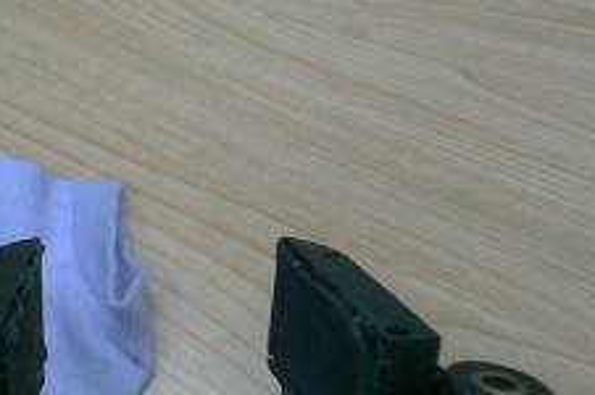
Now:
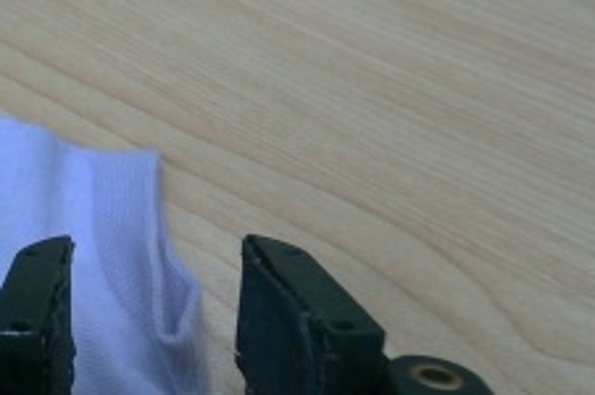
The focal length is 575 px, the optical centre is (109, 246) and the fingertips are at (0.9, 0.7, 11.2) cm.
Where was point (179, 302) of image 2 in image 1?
[128, 281]
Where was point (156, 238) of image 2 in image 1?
[114, 240]
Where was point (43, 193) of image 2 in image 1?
[35, 212]
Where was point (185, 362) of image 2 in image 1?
[130, 321]
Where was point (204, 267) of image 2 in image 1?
[154, 263]
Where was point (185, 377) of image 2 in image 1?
[131, 333]
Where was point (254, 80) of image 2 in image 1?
[197, 127]
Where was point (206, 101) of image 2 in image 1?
[161, 144]
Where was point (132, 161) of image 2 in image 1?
[102, 188]
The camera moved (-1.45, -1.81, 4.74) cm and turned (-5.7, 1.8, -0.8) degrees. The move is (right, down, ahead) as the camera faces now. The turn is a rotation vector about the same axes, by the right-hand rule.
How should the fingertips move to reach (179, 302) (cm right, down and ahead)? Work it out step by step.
Match in image 1: (128, 281)
Lens distortion: small
With the camera's turn undone = (128, 281) rotated by (5.7, -1.8, 0.8) degrees = (110, 224)
Disparity in y = 224 − 302 = -78 px
Pixels from centre = 224 − 246 = -22 px
Depth = (focal length × move down − pixels from centre × move ahead) / disparity = (575 × (-1.81) − (-22) × 4.74) / (-78) = (-1040.75 − (-104.28)) / (-78) = -936.47 / (-78) = 12.0 cm
Right of the camera = (x − centre x) × depth / focal length = (179 − 109) × 12.0 / 575 = 1.5 cm
Down from the camera = (y − centre y) × depth / focal length = (302 − 246) × 12.0 / 575 = 1.2 cm
Offset = (right, down, depth) − fingertips = (1.5, 1.2, 12.0) − (0.9, 0.7, 11.2) = (0.6, 0.5, 0.8) cm
If I closed now, would that point be between the fingertips? maybe
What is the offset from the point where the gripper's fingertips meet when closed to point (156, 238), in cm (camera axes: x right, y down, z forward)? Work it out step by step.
Match in image 1: (114, 240)
Lens distortion: small
With the camera's turn undone = (114, 240) rotated by (5.7, -1.8, 0.8) degrees = (96, 182)
Disparity in x = 96 − 156 = -60 px
Pixels from centre = 96 − 109 = -13 px
Depth = (focal length × move right − pixels from centre × move ahead) / disparity = (575 × (-1.45) − (-13) × 4.74) / (-60) = (-833.75 − (-61.62)) / (-60) = -772.13 / (-60) = 12.9 cm
Right of the camera = (x − centre x) × depth / focal length = (156 − 109) × 12.9 / 575 = 1.1 cm
Down from the camera = (y − centre y) × depth / focal length = (238 − 246) × 12.9 / 575 = -0.2 cm
Offset = (right, down, depth) − fingertips = (1.1, -0.2, 12.9) − (0.9, 0.7, 11.2) = (0.2, -0.9, 1.7) cm
If I closed now, would that point be between the fingertips? no
